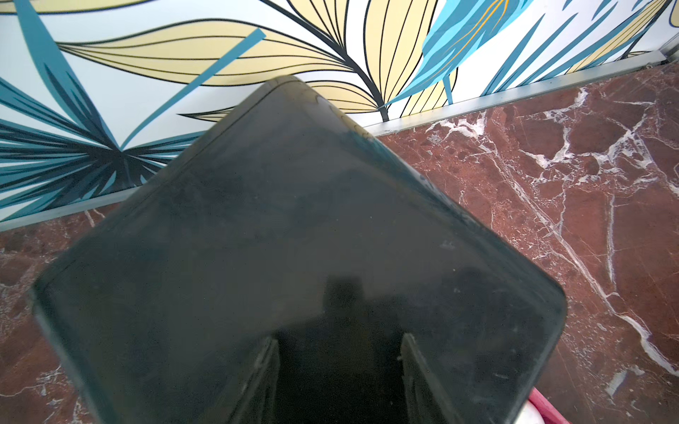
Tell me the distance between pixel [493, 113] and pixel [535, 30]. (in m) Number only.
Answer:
0.100
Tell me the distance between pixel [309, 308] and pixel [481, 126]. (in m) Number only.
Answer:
0.373
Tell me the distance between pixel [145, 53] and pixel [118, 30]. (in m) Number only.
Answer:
0.021
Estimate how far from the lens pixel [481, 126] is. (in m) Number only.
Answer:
0.355
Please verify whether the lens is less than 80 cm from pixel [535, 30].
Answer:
Yep
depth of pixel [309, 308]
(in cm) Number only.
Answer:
10.3
